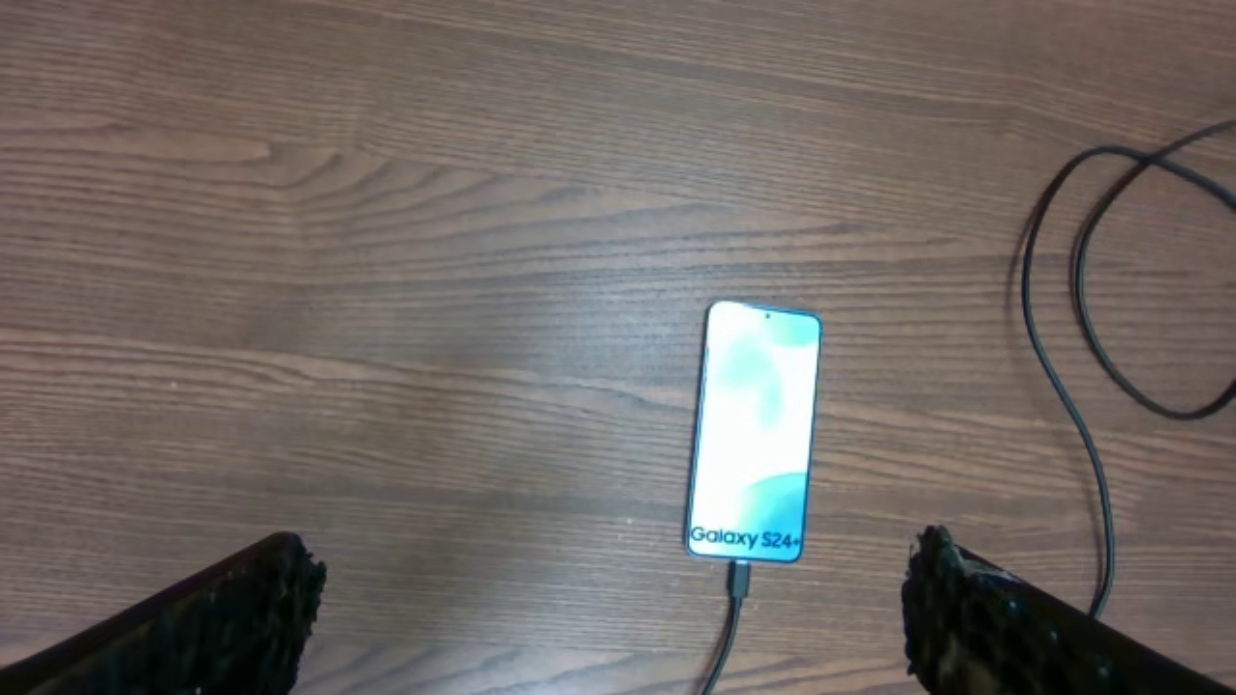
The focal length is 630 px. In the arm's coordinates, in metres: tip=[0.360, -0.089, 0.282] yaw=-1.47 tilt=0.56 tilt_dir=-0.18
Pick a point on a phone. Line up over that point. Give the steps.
Phone: pixel (761, 338)
Where the gripper would land: (535, 442)
Gap right in the picture ≈ 0.141 m
Gap up in the picture ≈ 0.066 m
Picture right, in the arm's axes = (cos(yaw), sin(yaw)) = (cos(-1.47), sin(-1.47)) = (0.101, -0.995)
Picture up, in the arm's axes = (-sin(yaw), cos(yaw)) = (0.995, 0.101)
Move = gap right × picture right + gap up × picture up = 0.141 × (0.101, -0.995) + 0.066 × (0.995, 0.101) = (0.080, -0.134) m
Target = tip + move = (0.360, -0.089) + (0.080, -0.134) = (0.440, -0.223) m
Distance to move = √(0.080² + (-0.134)²) = 0.156 m
Lined up before moving (within 0.02 m)? 0.156 ≥ 0.02, so no
